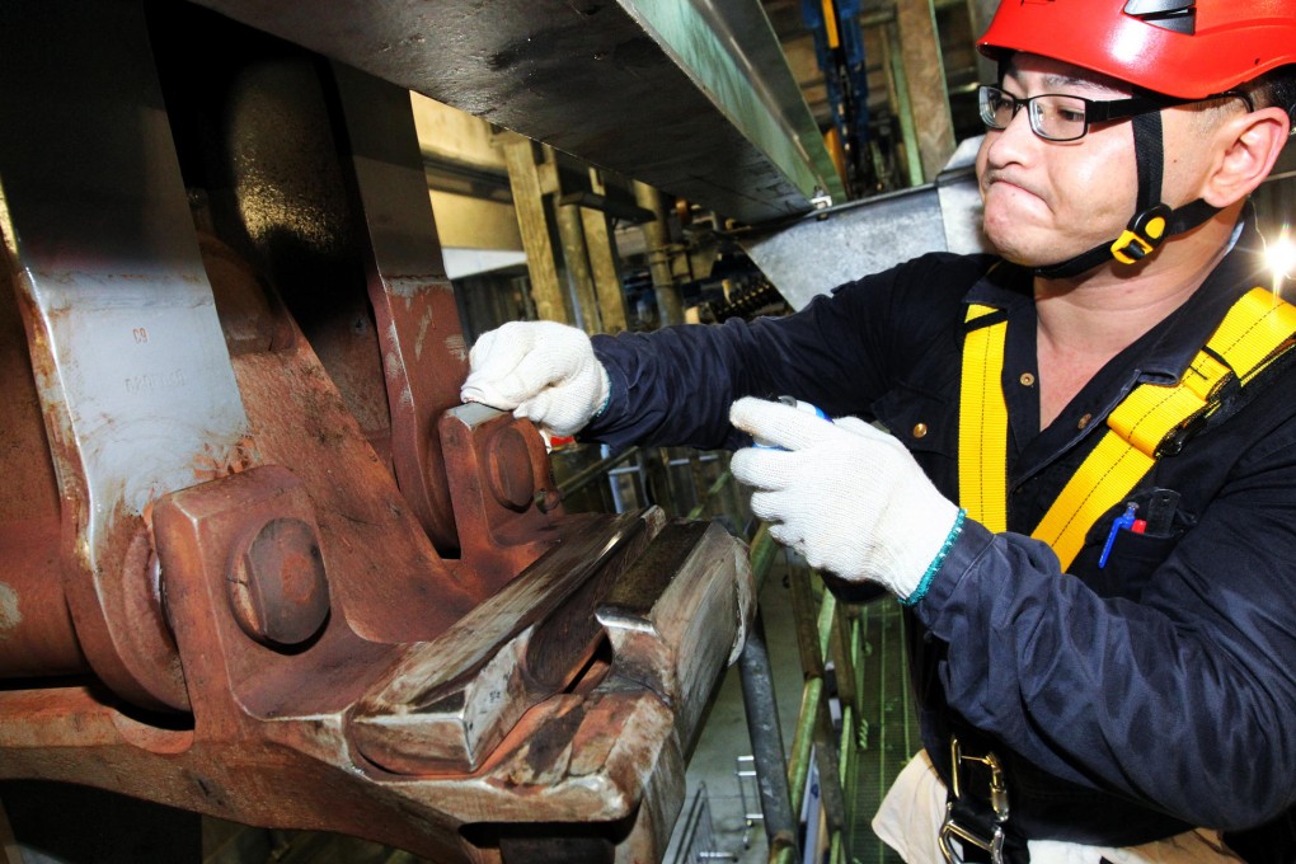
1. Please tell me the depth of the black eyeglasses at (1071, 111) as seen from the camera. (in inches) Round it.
About 23 inches
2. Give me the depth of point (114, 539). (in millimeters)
About 295 millimeters
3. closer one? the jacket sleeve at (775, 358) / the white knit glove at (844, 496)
The white knit glove
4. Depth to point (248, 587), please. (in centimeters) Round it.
About 30 centimeters
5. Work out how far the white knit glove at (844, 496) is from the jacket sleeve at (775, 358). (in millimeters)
About 314 millimeters
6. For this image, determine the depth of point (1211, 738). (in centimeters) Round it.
About 46 centimeters
